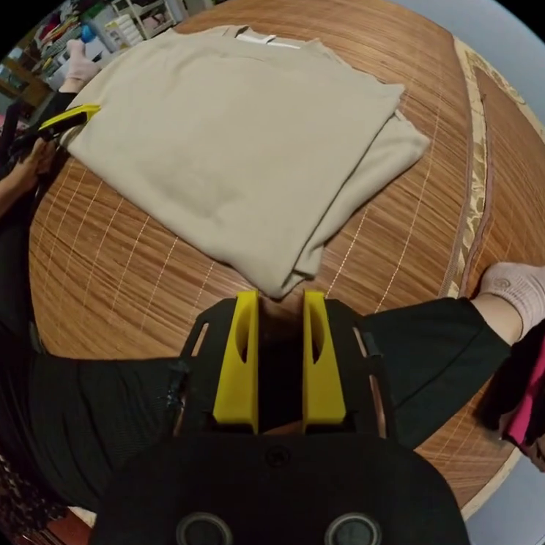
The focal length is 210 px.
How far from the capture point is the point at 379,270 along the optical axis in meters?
0.28

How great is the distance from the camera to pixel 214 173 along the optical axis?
274mm

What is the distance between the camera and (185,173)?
27.9 cm

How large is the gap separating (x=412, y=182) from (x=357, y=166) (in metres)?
0.13

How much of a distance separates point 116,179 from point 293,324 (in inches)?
15.76

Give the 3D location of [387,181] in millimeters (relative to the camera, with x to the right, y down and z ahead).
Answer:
(169, -143, 269)

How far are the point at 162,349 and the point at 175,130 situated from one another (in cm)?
37.0

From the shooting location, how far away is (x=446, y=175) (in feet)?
0.95

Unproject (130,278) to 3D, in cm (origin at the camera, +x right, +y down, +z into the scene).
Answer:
(-24.5, 0.3, 30.9)

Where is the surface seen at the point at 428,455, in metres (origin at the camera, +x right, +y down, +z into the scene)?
(0.350, 0.393, 0.248)

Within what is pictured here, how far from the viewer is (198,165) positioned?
27.8 centimetres

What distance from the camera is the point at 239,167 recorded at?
10.70 inches

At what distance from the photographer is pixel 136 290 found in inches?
12.11

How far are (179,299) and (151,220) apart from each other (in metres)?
0.14

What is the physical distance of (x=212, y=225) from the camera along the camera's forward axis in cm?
26.8

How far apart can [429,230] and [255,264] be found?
294 mm

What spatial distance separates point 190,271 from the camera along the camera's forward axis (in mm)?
303

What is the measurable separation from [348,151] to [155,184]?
0.955 ft
